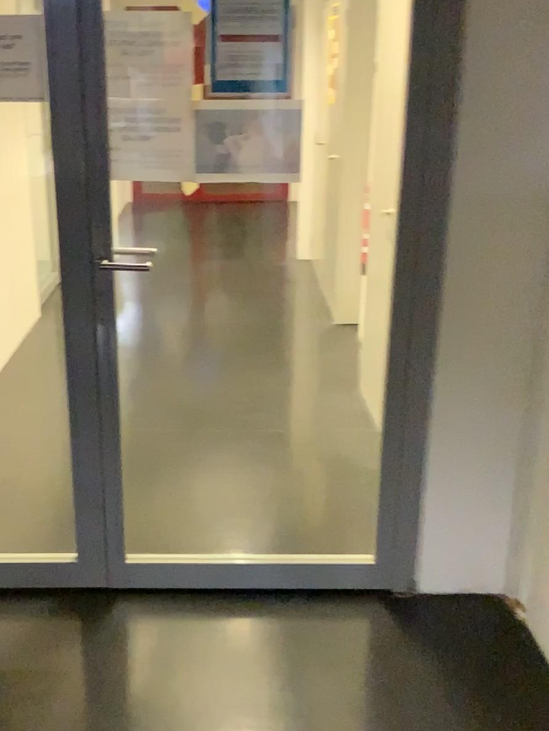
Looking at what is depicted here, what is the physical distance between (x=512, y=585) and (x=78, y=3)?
205cm

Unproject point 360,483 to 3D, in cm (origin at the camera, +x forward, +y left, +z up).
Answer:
(386, -34, -47)

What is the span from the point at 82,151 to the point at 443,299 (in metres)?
1.06

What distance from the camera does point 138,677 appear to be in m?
2.59

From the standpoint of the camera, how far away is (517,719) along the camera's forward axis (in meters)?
2.47

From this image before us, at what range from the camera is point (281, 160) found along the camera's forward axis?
267 centimetres

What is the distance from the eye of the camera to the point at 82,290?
8.96 feet

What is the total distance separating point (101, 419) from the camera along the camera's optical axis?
286 centimetres

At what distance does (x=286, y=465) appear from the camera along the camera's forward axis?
3963mm

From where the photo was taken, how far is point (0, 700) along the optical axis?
2.46 m

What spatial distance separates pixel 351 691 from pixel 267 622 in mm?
415

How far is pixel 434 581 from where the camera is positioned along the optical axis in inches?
120

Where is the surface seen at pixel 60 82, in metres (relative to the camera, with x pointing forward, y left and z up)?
(2.58, 0.56, 0.73)

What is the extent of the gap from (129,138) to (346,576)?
4.82 ft

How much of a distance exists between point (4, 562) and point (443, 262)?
1612 millimetres

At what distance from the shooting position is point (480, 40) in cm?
259

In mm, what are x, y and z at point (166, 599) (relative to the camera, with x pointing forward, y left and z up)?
(3025, 337, -732)
